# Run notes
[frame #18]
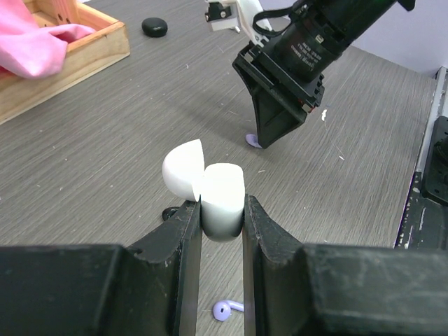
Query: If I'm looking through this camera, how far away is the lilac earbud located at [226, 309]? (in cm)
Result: 24.2 cm
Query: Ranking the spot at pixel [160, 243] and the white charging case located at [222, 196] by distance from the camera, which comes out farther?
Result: The white charging case located at [222, 196]
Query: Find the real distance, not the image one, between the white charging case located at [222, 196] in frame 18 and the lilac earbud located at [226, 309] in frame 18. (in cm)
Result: 16.7 cm
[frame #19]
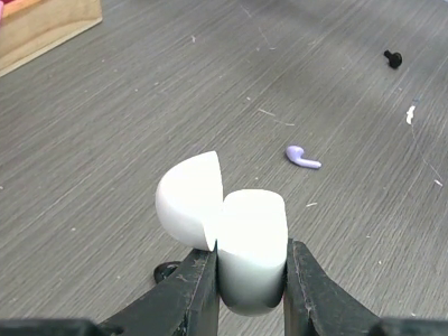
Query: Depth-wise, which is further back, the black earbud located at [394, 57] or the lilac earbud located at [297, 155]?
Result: The black earbud
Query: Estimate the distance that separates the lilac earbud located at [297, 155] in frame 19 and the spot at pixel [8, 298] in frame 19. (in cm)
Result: 24.2 cm
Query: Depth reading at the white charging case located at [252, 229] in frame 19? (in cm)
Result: 12.4 cm
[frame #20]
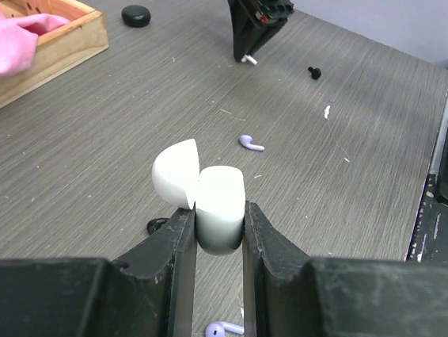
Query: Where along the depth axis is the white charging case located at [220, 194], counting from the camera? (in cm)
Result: 12.5 cm
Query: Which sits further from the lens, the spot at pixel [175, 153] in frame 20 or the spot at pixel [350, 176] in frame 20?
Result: The spot at pixel [350, 176] in frame 20
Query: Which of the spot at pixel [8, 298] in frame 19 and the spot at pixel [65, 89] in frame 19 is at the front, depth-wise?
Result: The spot at pixel [8, 298] in frame 19
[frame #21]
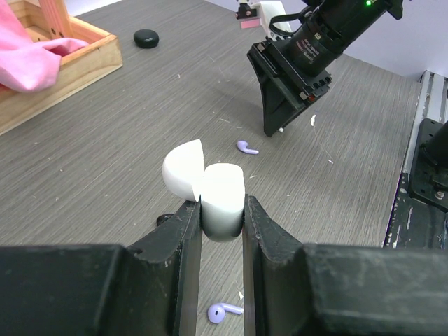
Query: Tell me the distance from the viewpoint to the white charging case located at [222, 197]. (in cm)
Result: 12.1 cm
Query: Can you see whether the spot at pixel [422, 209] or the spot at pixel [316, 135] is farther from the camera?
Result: The spot at pixel [316, 135]
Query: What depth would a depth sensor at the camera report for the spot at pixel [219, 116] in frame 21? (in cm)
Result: 43.4 cm
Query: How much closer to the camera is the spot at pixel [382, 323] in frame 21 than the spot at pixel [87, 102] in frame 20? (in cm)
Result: 37.1 cm
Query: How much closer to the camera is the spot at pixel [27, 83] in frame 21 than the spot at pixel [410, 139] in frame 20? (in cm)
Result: 11.9 cm
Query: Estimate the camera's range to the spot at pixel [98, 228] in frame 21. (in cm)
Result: 29.3 cm
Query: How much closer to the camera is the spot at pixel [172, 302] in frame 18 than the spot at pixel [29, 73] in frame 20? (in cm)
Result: 32.0 cm
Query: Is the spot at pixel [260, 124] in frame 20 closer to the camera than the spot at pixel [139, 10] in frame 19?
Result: Yes
